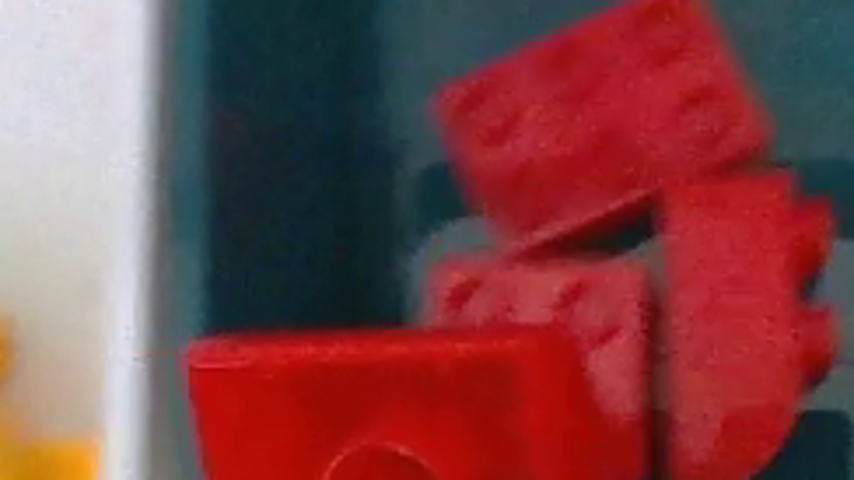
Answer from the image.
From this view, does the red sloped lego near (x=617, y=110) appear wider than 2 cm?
Yes
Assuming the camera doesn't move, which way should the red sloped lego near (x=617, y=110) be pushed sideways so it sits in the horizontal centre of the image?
Left
